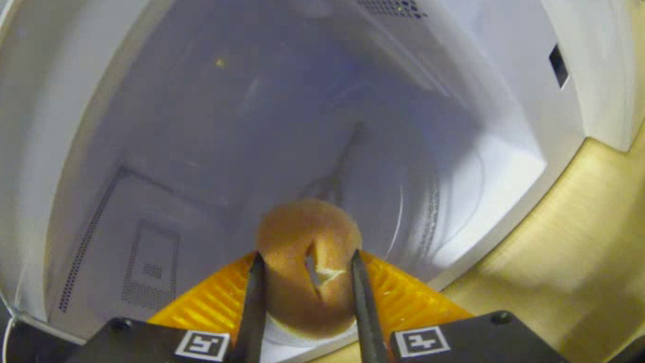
Is the separation between the spot at (198, 83) and the camera under 0.32 meters?
Options: No | Yes
Answer: Yes
So is the spot at (473, 161) further from the camera than 0.2 meters, would you say?
Options: No | Yes
Answer: No
How far from the camera would you say the spot at (299, 355) is?
Options: 0.328 meters | 0.100 meters | 0.593 meters | 0.181 meters
Answer: 0.181 meters
Can you tell if the spot at (182, 151) is more than 0.5 meters away from the camera?
Options: Yes | No
Answer: No
Is it the spot at (376, 323) or the spot at (264, 59) that's closer to the camera?
Options: the spot at (264, 59) | the spot at (376, 323)
Answer: the spot at (376, 323)
